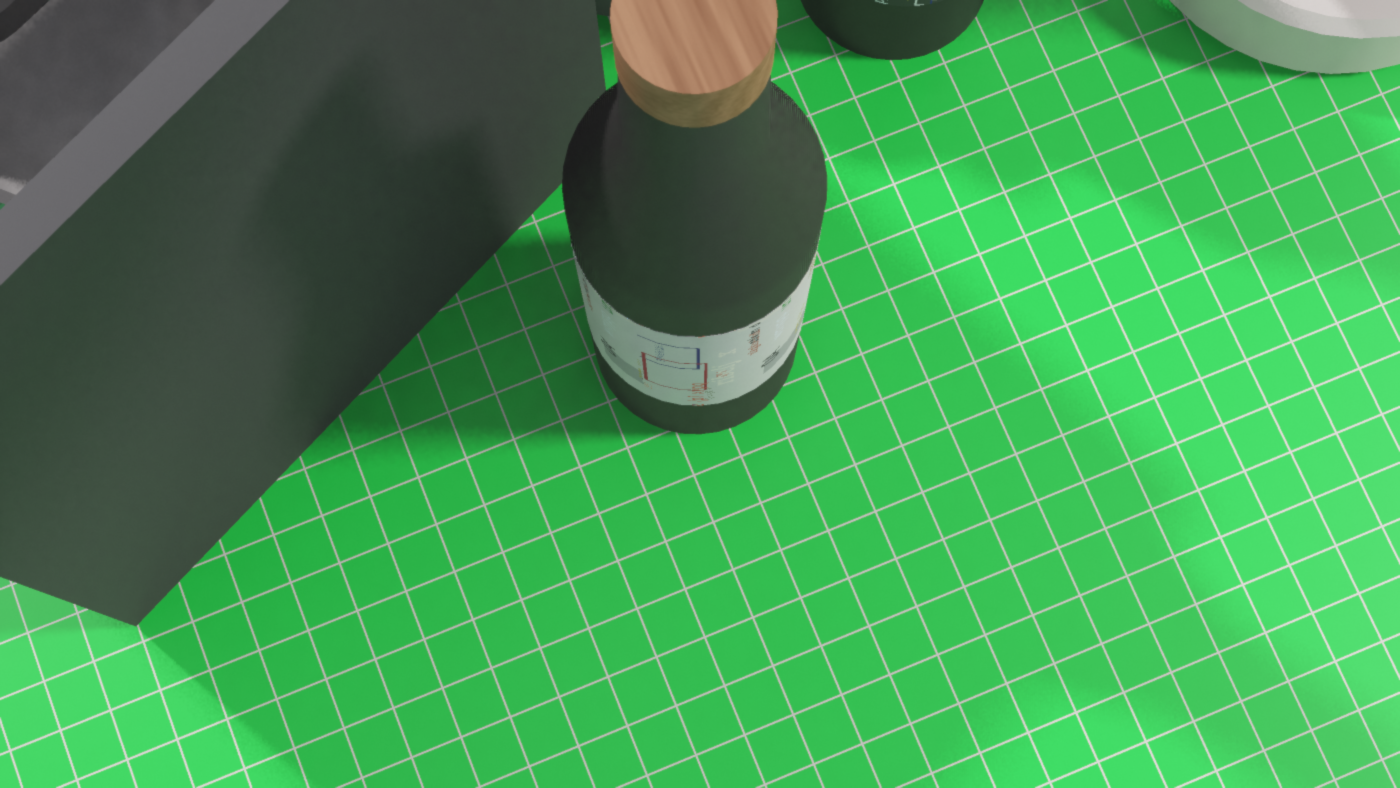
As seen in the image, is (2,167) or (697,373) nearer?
(2,167)

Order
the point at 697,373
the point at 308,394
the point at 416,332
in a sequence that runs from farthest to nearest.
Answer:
the point at 416,332, the point at 308,394, the point at 697,373

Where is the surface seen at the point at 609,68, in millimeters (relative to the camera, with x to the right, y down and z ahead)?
(-27, -99, 595)

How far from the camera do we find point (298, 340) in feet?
1.64

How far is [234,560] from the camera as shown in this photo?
562 mm

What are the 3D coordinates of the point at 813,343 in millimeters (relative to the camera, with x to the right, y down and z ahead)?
(33, -15, 576)

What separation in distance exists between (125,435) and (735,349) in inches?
5.68

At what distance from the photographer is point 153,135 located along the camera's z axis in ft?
1.18

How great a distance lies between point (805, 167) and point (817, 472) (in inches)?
6.28

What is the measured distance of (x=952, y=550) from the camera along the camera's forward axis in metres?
0.56

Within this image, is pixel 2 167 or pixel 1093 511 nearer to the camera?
pixel 2 167

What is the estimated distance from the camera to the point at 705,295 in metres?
0.43

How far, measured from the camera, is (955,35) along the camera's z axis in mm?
593

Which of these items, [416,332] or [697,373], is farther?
[416,332]

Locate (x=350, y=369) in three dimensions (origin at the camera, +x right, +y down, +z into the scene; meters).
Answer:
(-0.098, -0.007, 0.550)

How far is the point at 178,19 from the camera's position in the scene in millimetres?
462

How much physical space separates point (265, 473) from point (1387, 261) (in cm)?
33.4

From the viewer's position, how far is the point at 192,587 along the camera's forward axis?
560 millimetres

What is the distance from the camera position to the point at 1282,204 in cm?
58.6

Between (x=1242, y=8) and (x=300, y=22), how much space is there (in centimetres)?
30.7

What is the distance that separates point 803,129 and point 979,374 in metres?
0.16

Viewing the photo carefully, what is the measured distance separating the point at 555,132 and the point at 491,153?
0.04 m

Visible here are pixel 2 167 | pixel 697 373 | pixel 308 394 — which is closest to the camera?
pixel 2 167
